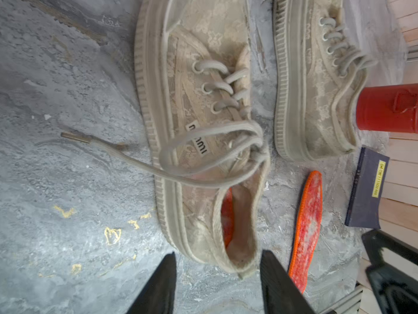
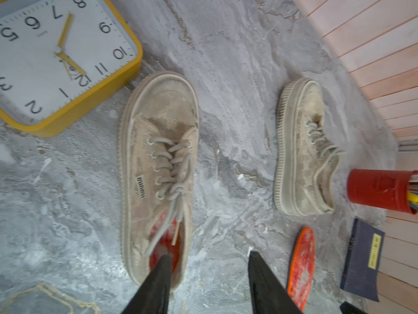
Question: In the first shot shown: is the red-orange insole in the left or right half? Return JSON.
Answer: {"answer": "right"}

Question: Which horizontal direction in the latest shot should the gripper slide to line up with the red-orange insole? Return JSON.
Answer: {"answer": "right"}

